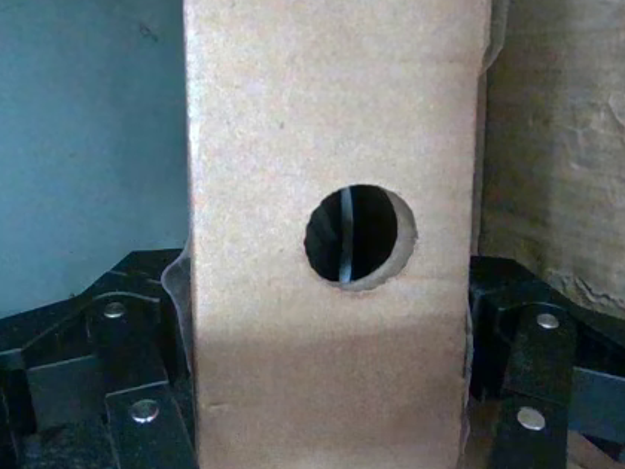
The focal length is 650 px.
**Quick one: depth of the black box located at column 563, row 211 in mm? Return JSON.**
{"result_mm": null}

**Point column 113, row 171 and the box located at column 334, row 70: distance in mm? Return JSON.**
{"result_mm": 151}

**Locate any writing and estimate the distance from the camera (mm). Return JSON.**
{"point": null, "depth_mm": null}

